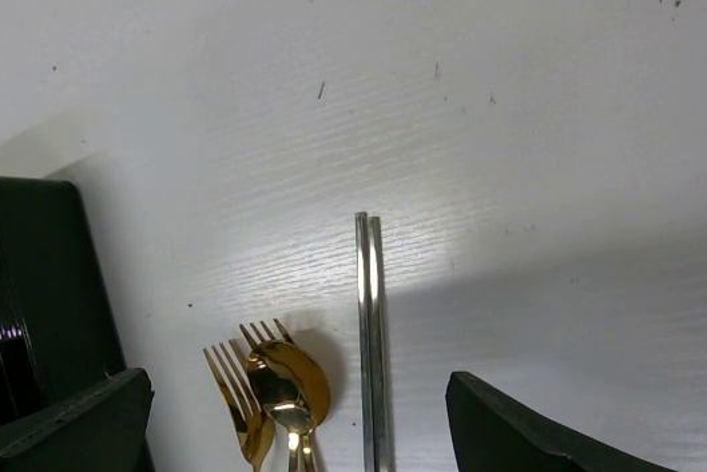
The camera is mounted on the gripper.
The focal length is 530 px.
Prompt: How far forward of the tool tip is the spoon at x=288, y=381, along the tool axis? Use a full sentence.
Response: The spoon at x=288, y=381 lies ahead of the gripper tips, along the gripper axis, by 35 millimetres.

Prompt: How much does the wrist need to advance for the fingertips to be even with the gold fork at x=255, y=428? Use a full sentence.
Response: Depth-wise, along the approach, the gold fork at x=255, y=428 lies in front of the fingers by 33 millimetres.

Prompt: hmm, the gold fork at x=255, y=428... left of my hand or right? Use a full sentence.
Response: To line up with the gold fork at x=255, y=428, the gripper must shift left.

